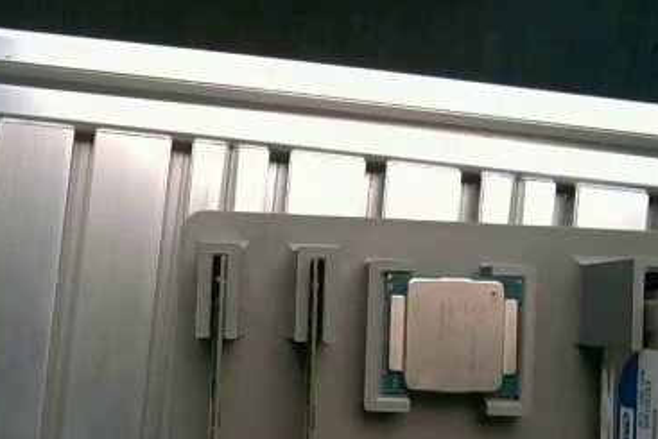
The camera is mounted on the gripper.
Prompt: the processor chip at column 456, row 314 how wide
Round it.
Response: Around 4 centimeters.

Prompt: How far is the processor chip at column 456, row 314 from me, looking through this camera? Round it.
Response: Around 27 centimeters.

